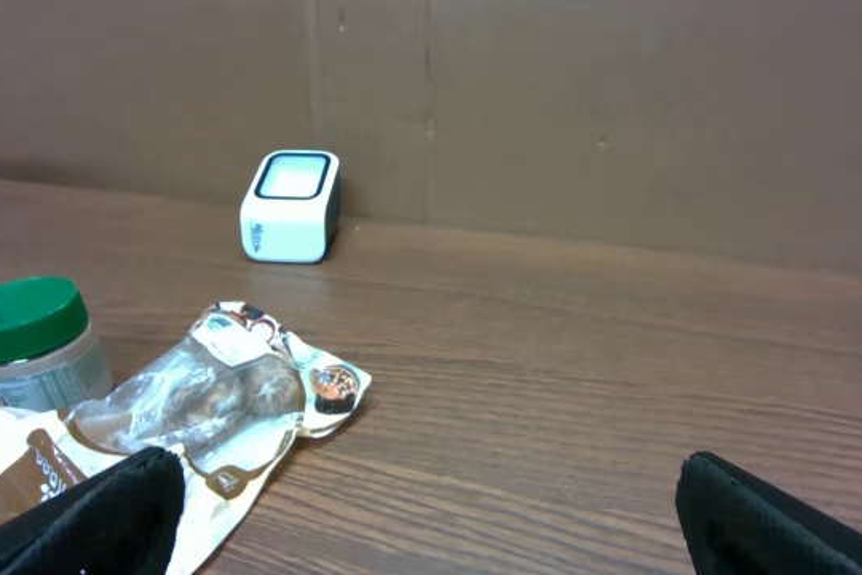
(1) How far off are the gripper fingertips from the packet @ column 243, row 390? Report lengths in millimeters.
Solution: 264 mm
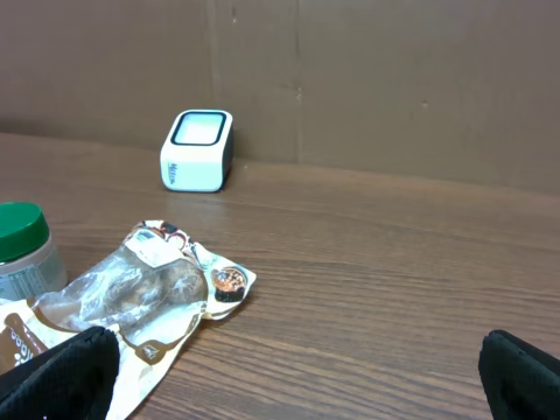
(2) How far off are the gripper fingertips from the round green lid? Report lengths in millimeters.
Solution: 318 mm
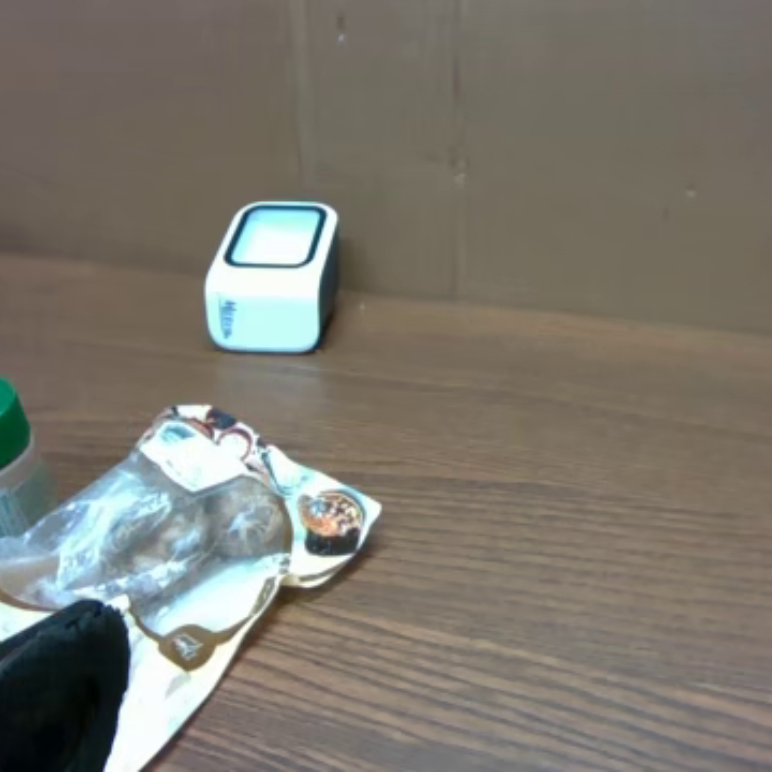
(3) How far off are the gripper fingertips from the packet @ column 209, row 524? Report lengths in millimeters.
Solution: 260 mm
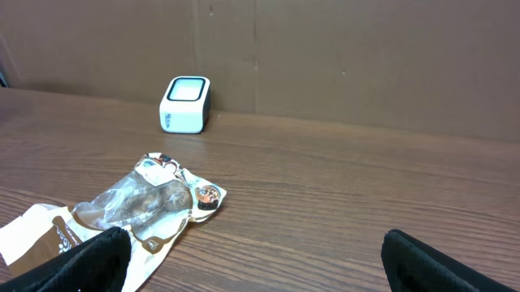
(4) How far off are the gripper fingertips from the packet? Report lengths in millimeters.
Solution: 264 mm
